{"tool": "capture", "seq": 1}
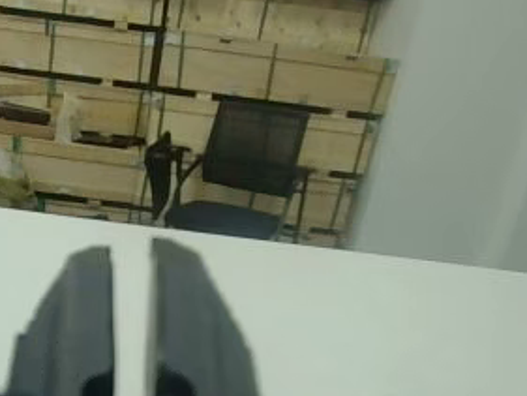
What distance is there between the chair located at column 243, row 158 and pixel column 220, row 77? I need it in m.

The distance separating the chair located at column 243, row 158 and pixel column 220, row 77 is roughly 0.40 metres.

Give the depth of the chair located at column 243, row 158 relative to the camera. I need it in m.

From where the picture was taken, the chair located at column 243, row 158 is about 2.54 metres away.

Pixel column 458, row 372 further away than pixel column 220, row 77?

Nope

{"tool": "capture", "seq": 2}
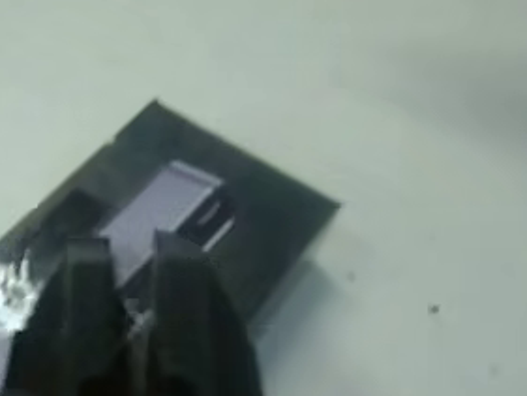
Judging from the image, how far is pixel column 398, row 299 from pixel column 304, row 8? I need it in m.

Taking depth into account, pixel column 398, row 299 and pixel column 304, row 8 are 0.10 metres apart.

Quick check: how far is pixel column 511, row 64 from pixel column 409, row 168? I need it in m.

The vector from pixel column 511, row 64 to pixel column 409, row 168 has a length of 0.05 metres.

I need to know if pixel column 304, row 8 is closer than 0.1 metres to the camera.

Nope

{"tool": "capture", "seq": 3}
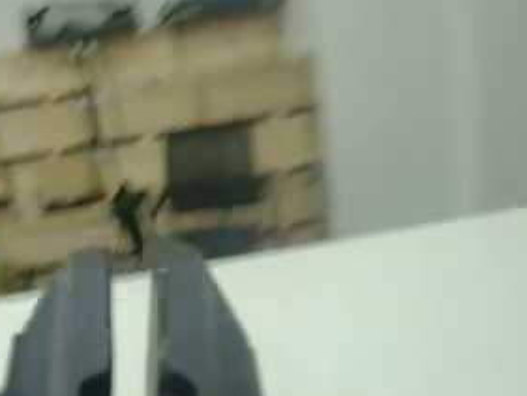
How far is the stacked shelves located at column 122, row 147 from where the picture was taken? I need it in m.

Seen from the camera, the stacked shelves located at column 122, row 147 lies at a depth of 2.68 metres.

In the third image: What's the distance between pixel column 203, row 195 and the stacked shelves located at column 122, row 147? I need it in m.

The direct distance between pixel column 203, row 195 and the stacked shelves located at column 122, row 147 works out to 0.49 metres.

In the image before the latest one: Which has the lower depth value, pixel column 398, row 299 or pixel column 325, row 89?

Of pixel column 398, row 299 and pixel column 325, row 89, the shallower in depth is pixel column 398, row 299.

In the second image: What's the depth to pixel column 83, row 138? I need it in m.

The z-distance from the camera to pixel column 83, row 138 is 0.15 metres.

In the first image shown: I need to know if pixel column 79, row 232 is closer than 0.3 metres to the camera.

Nope

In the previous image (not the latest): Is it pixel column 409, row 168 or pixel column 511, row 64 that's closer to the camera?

In the depth comparison of pixel column 409, row 168 and pixel column 511, row 64, the closer one is pixel column 409, row 168.

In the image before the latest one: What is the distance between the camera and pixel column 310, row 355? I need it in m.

From where the picture was taken, pixel column 310, row 355 is about 0.12 metres away.

